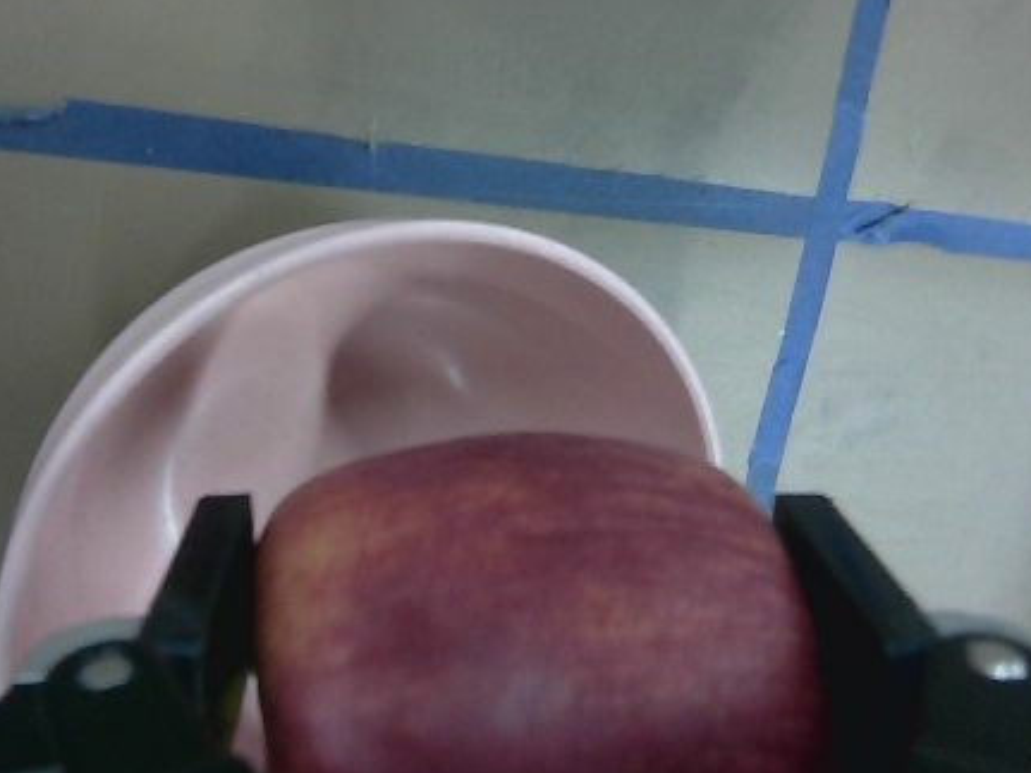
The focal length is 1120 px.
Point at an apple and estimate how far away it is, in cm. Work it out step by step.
Location: (537, 642)
Endpoints: (259, 644), (814, 644)
Size in pixels = 814 - 259 = 555 px
Actual size ~ 6.3 cm
Distance from the camera = focal length * actual size / size in pixels = 1120 * 6.3 / 555 = 12.7 cm
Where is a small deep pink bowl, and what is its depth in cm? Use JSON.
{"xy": [340, 343], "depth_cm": 21.8}
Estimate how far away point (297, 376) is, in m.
0.22
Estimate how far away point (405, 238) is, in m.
0.19
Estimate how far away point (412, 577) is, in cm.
12.4
